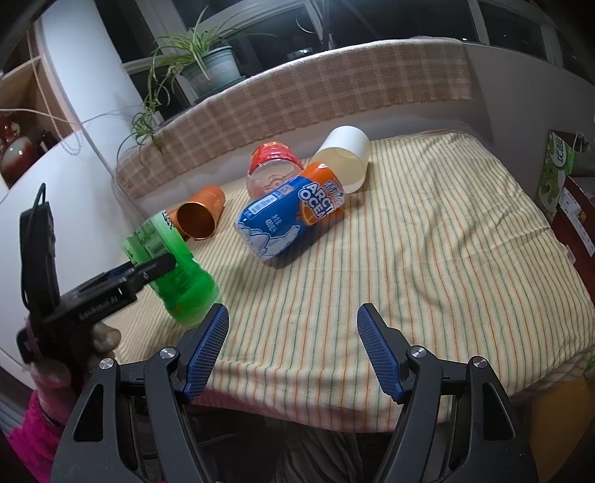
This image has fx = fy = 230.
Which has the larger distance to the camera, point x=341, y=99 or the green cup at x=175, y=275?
Point x=341, y=99
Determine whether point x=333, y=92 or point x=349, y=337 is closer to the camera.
Point x=349, y=337
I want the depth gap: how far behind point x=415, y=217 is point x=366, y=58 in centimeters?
Roughly 5.4 cm
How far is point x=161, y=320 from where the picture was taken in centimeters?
Roughly 27.0 cm
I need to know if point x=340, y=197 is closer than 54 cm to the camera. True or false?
True
